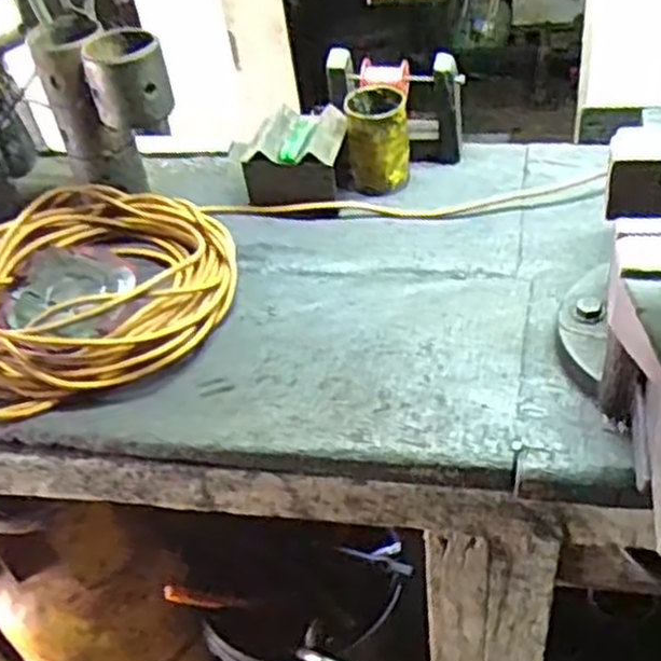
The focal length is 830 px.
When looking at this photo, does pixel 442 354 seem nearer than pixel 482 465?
No

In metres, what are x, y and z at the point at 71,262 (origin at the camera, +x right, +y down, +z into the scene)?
(-0.319, -0.081, 1.058)

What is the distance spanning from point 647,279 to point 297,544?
2.512 ft

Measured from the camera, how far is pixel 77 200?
111.4cm

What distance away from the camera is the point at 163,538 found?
1.10m

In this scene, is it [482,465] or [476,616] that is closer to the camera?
[482,465]

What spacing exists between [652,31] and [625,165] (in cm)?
69.2

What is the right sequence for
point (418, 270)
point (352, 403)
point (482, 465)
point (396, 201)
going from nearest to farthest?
point (482, 465)
point (352, 403)
point (418, 270)
point (396, 201)

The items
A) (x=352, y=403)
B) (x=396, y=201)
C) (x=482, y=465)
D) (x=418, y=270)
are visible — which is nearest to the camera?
(x=482, y=465)

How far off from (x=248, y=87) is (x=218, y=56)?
0.336 feet

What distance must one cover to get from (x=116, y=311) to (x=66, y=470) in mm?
192

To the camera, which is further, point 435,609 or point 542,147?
point 542,147

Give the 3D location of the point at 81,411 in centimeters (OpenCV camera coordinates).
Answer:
(-27.0, 9.0, 90.8)

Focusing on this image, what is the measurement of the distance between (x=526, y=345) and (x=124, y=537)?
1.907 ft

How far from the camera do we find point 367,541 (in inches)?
45.72

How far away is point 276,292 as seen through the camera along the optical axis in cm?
99.5

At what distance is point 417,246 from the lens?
103.0 cm

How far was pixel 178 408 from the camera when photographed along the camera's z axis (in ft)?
2.89

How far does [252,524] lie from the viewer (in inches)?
44.91

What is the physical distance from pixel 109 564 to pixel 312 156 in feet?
1.93

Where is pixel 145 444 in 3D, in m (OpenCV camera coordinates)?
(-0.189, 0.118, 0.848)

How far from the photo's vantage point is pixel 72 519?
3.415 ft

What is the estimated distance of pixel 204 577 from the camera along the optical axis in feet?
3.75
